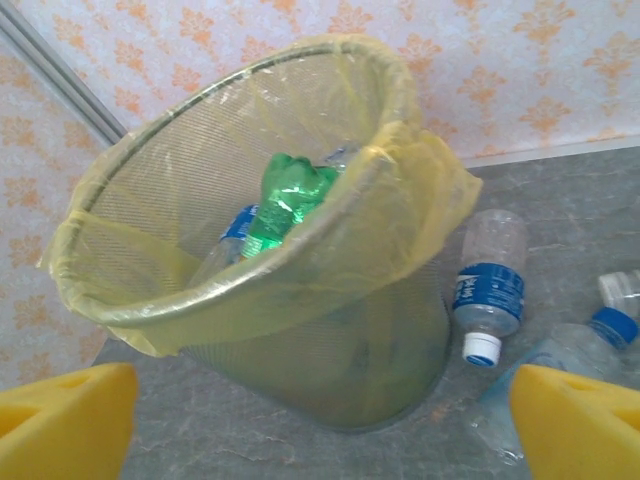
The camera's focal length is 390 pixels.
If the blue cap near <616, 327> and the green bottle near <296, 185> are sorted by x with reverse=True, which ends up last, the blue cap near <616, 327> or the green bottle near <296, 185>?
the green bottle
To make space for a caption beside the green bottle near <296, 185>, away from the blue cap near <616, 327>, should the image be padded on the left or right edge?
left
